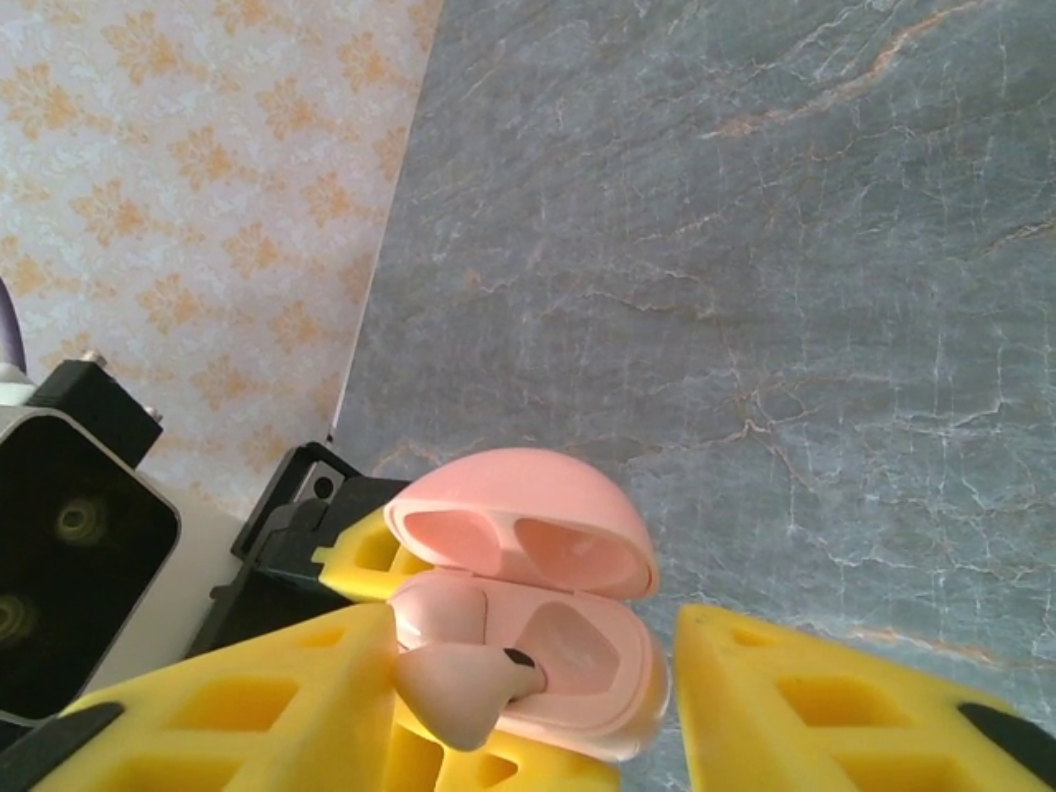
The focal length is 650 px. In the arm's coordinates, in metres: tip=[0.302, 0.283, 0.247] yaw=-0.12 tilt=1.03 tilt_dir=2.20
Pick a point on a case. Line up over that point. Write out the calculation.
Case: at (578, 652)
Spot straight below the gripper: (537, 633)
Error right in the picture ≈ -0.001 m
Error up in the picture ≈ -0.004 m
Picture right, in the arm's axes = (cos(yaw), sin(yaw)) = (cos(-0.12), sin(-0.12)) = (0.993, -0.120)
Picture up, in the arm's axes = (-sin(yaw), cos(yaw)) = (0.120, 0.993)
Move = error right · picture right + error up · picture up = -0.001 · (0.993, -0.120) + (-0.004) · (0.120, 0.993) = (-0.001, -0.004) m
Goal = tip + move = (0.302, 0.283) + (-0.001, -0.004) = (0.301, 0.279) m
Distance to move = √((-0.001)² + (-0.004)²) = 0.004 m
Lined up before the move (within 0.02 m)? 0.004 < 0.02, so yes
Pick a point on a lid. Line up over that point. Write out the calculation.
Lid: at (520, 528)
Spot straight below the gripper: (537, 633)
Error right in the picture ≈ -0.004 m
Error up in the picture ≈ 0.015 m
Picture right, in the arm's axes = (cos(yaw), sin(yaw)) = (cos(-0.12), sin(-0.12)) = (0.993, -0.120)
Picture up, in the arm's axes = (-sin(yaw), cos(yaw)) = (0.120, 0.993)
Move = error right · picture right + error up · picture up = -0.004 · (0.993, -0.120) + 0.015 · (0.120, 0.993) = (-0.002, 0.015) m
Goal = tip + move = (0.302, 0.283) + (-0.002, 0.015) = (0.300, 0.298) m
Distance to move = √((-0.002)² + 0.015²) = 0.015 m
Lined up before the move (within 0.02 m)? 0.015 < 0.02, so yes
